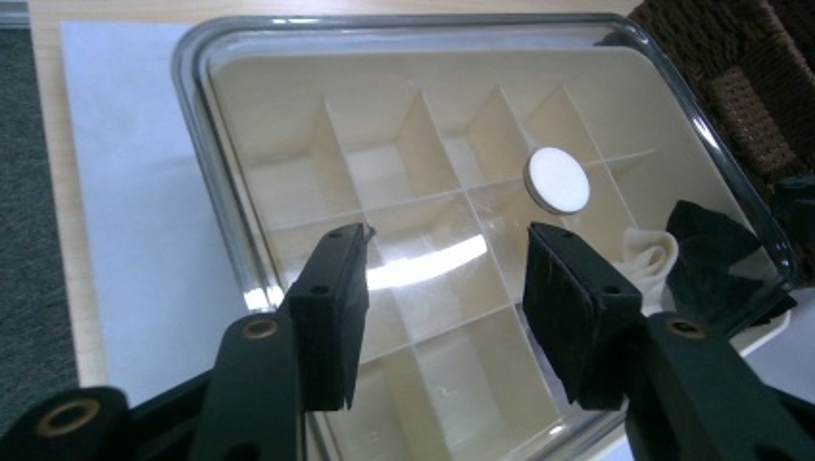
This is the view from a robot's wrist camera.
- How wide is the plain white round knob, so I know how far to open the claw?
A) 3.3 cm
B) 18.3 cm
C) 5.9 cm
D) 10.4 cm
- A) 3.3 cm
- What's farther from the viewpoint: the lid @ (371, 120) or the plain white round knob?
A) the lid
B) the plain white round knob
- A) the lid
